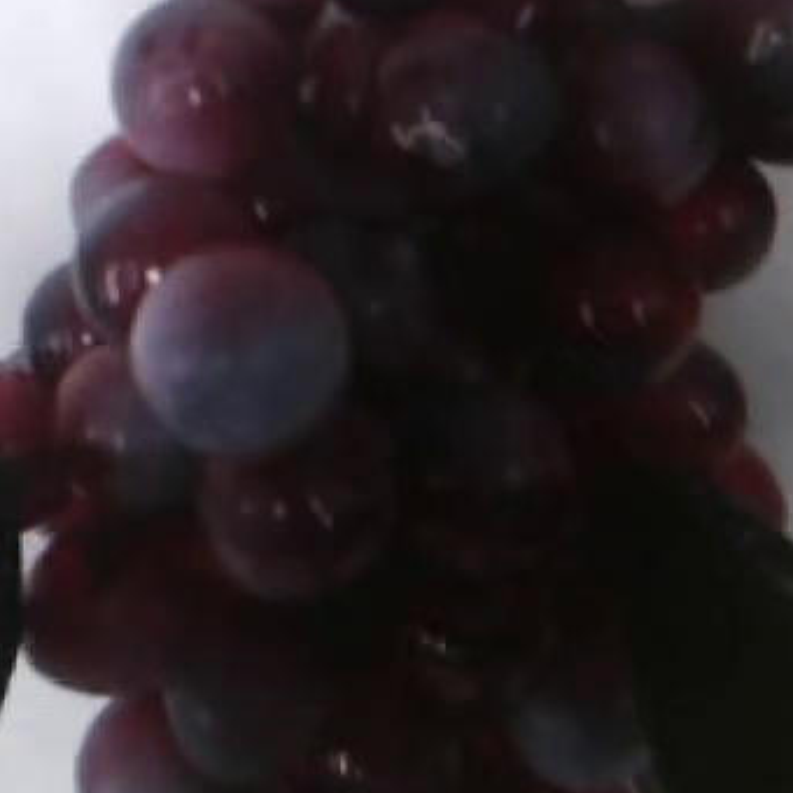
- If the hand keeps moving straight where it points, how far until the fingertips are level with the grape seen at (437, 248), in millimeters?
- 9 millimeters
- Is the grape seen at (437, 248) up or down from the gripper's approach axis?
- Up
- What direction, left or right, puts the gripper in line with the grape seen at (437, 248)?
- Right
